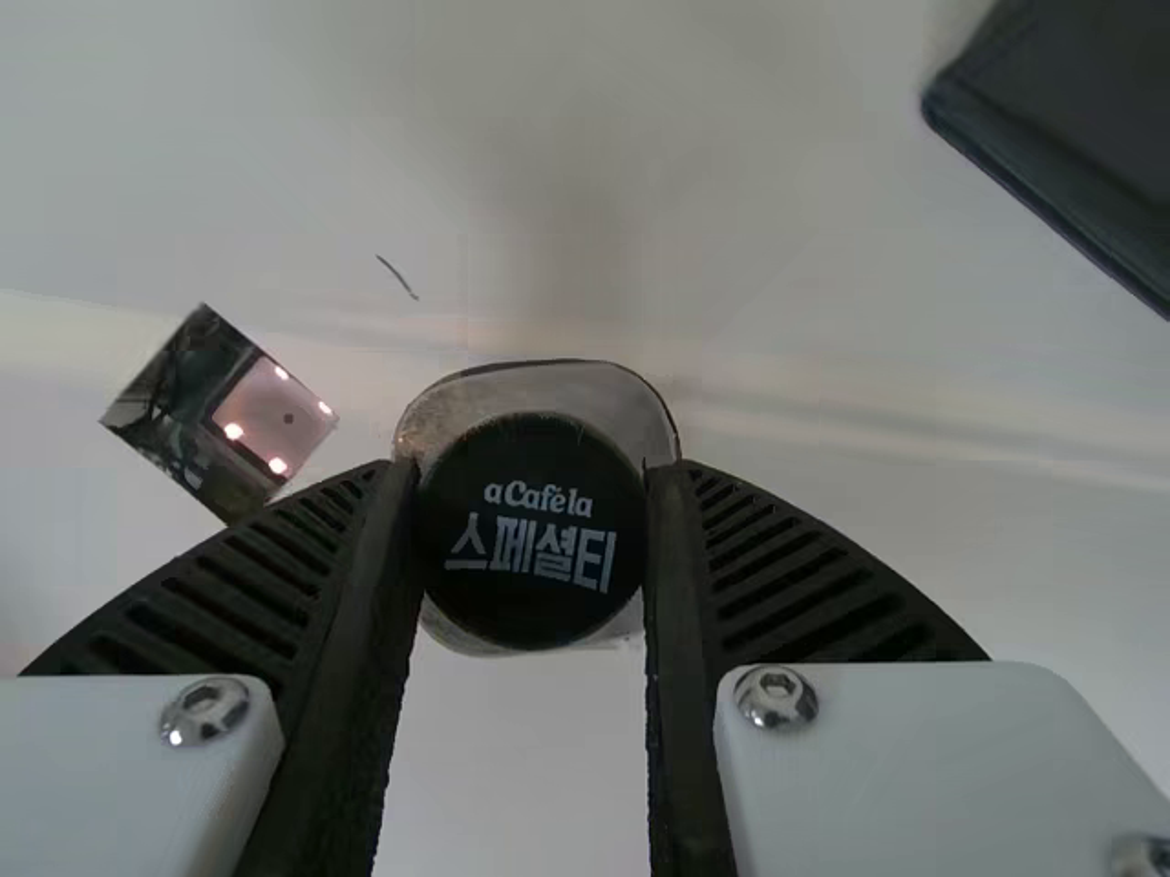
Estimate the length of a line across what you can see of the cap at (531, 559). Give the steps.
Actual size ≈ 3.6 cm
Endpoints: (531, 413), (531, 647)
Apparent size = 647 - 413 = 234 px
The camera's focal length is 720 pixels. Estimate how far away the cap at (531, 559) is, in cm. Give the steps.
Distance from the camera = focal length · actual size / apparent size = 720 · 3.6 / 234 = 11.1 cm
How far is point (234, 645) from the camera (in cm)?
7.6
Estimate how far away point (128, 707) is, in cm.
6.3
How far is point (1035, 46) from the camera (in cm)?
23.5
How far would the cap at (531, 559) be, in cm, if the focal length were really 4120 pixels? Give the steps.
Distance from the camera = focal length · actual size / apparent size = 4120 · 3.6 / 234 = 63.4 cm
